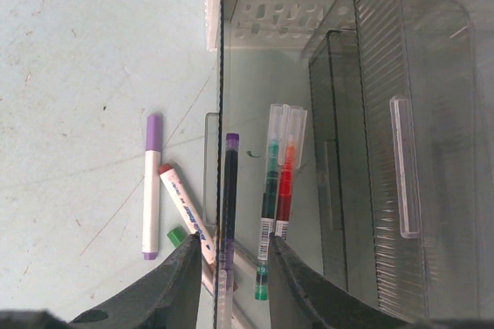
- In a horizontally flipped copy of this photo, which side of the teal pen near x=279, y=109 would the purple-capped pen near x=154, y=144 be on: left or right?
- right
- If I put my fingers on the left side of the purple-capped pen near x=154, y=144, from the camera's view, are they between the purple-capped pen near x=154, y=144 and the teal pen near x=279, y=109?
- no
